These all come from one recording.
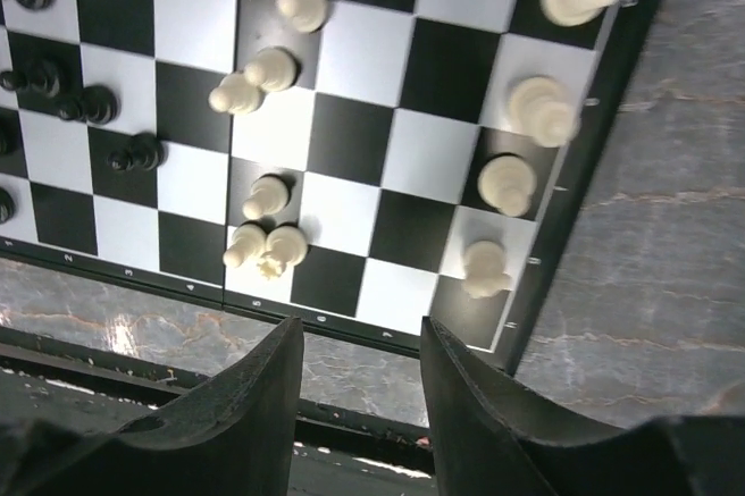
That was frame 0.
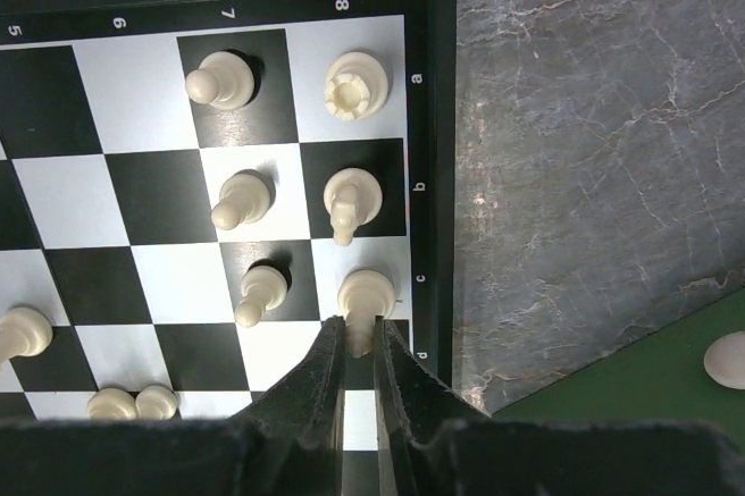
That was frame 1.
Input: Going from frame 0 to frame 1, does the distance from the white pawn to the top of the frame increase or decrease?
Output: increase
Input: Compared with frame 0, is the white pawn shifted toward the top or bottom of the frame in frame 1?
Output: bottom
